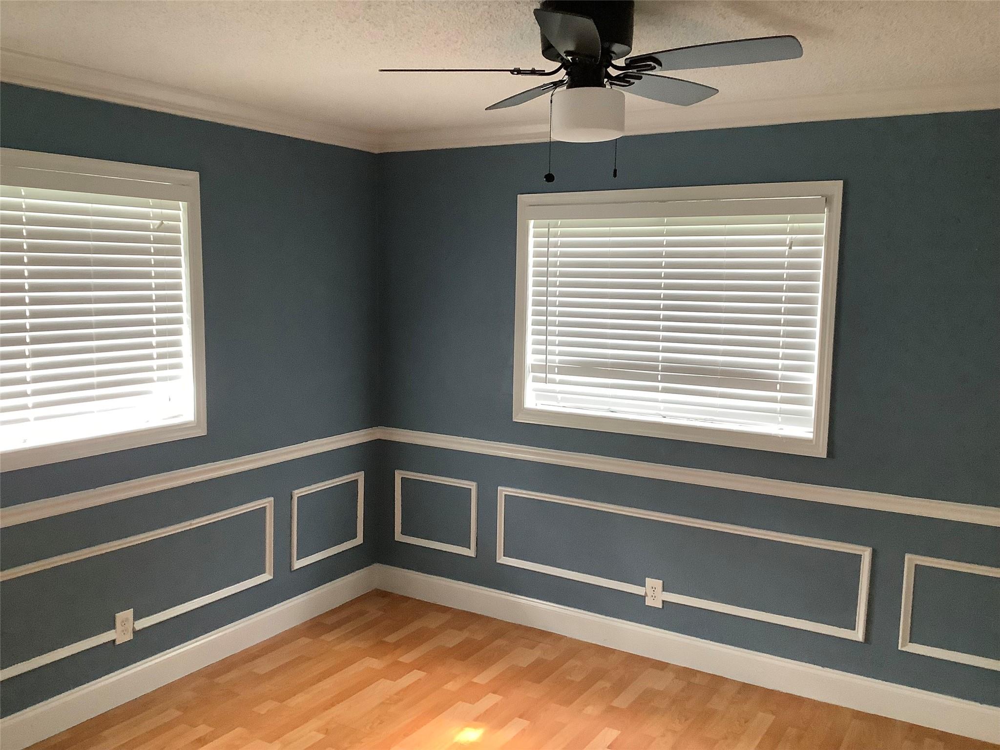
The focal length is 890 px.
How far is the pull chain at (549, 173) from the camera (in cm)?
227.3
